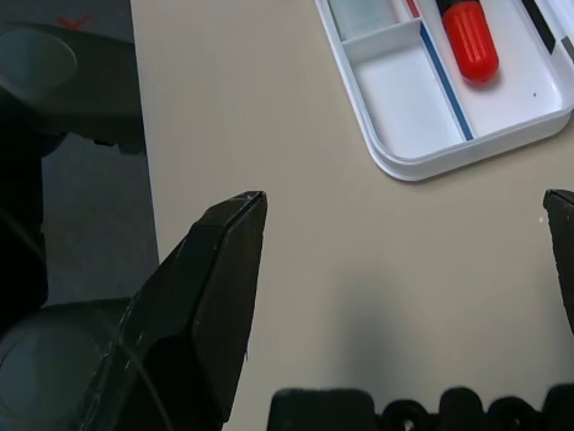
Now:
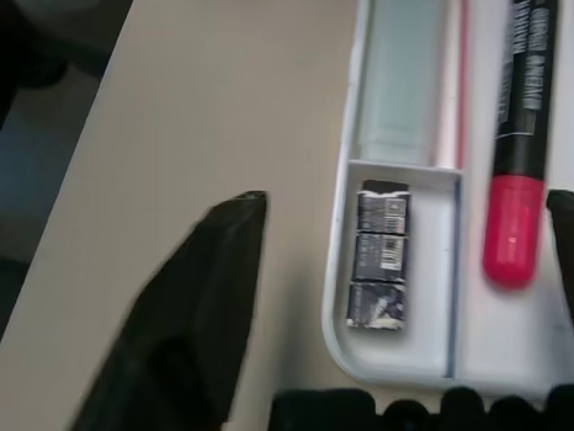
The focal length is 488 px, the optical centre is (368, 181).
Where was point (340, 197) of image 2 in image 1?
[345, 69]
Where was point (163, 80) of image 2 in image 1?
[181, 56]
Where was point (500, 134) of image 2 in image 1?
out of view
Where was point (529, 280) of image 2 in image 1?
[496, 65]
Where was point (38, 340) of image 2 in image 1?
hidden
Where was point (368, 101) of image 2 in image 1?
[335, 5]
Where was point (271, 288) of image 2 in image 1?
[326, 151]
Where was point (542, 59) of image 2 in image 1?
out of view
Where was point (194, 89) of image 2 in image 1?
[207, 52]
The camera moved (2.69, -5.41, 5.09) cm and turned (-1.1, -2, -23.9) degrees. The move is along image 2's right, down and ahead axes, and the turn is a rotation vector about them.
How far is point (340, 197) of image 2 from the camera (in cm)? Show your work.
Same point in image 1: (345, 69)
Lens distortion: small
Corrected for the turn = (345, 69) rotated by (1.1, 2, 23.9) degrees = (411, 63)
Shift in y = 63 - 197 = -134 px
Pixels from centre = 63 - 181 = -118 px
Depth = (focal length * move down - pixels from centre * move ahead) / shift = (488 * (-5.41) - (-118) * 5.09) / (-134) = (-2640.08 - (-600.62)) / (-134) = -2039.46 / (-134) = 15.2 cm
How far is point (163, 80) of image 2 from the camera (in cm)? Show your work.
Same point in image 1: (181, 56)
Lens distortion: small
Corrected for the turn = (181, 56) rotated by (1.1, 2, 23.9) degrees = (267, -14)
Shift in x = 267 - 163 = 104 px
Pixels from centre = 267 - 368 = -101 px
Depth = (focal length * move right - pixels from centre * move ahead) / shift = (488 * 2.69 - (-101) * 5.09) / 104 = (1312.72 - (-514.09)) / 104 = 1826.81 / 104 = 17.6 cm
